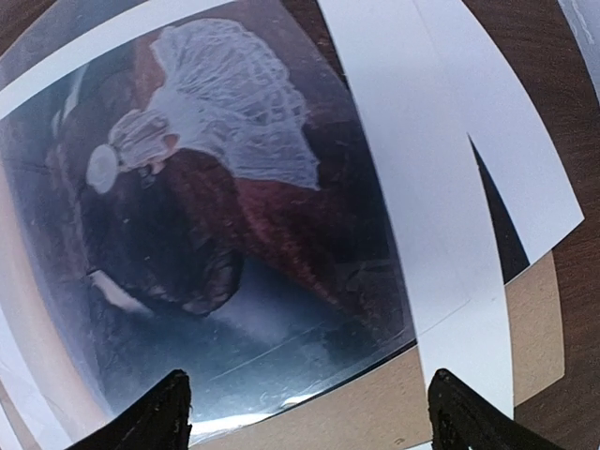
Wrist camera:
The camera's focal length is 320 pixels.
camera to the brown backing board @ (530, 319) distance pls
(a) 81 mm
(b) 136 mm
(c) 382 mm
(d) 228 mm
b
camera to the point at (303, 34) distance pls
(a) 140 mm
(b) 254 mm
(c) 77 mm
a
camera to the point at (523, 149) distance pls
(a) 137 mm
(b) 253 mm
a
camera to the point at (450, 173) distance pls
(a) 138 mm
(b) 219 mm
a
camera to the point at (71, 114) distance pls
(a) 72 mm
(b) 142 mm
b
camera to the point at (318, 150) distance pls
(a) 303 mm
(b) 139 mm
b
